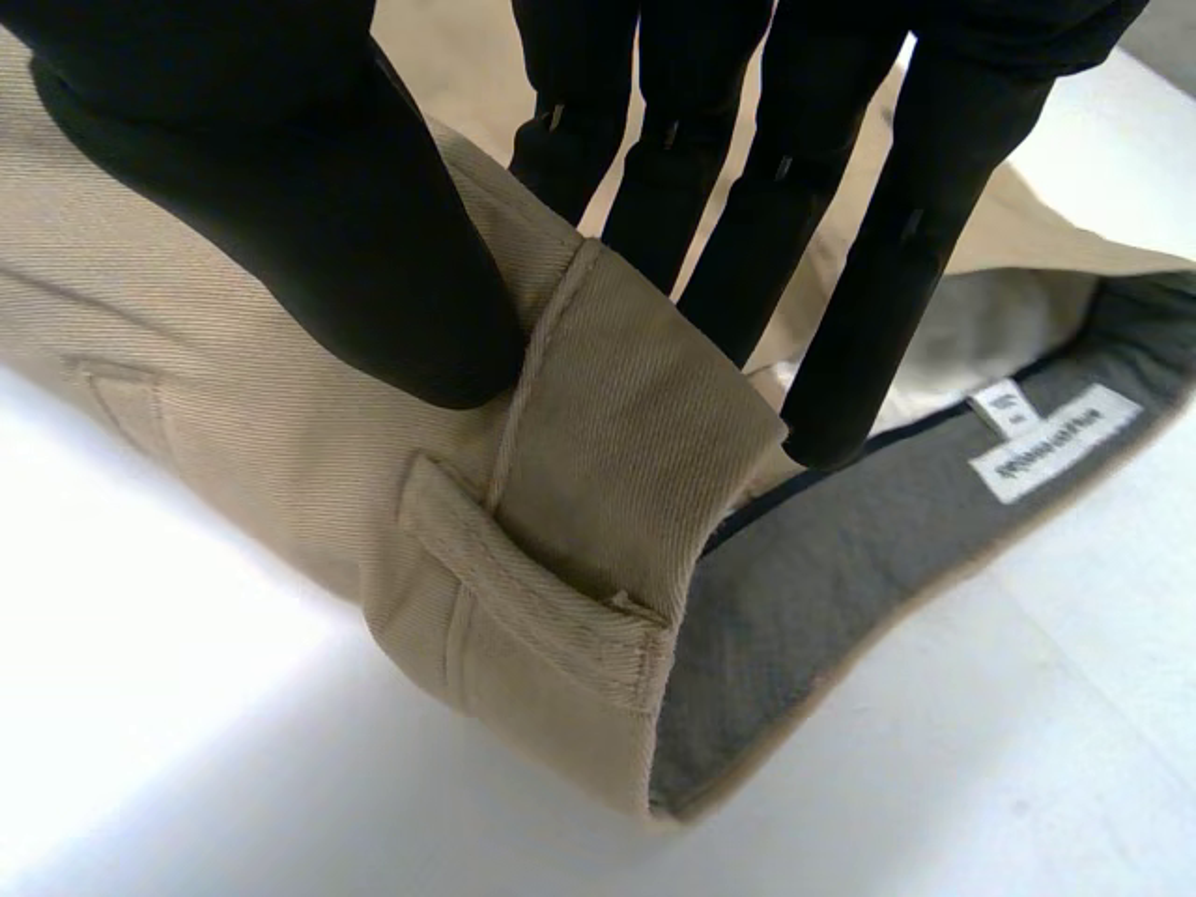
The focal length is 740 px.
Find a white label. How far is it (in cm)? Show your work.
Position in the image: (1058, 440)
Edges: (1045, 418), (1074, 466)
Span in pixels = √((1074 − 1045)² + (466 − 418)²) = 56 px
True span ≈ 1.9 cm
Distance = focal length × true span / span in pixels = 740 × 1.9 / 56 = 25.1 cm
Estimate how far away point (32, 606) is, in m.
0.15
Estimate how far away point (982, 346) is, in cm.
26.9
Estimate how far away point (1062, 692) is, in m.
0.20
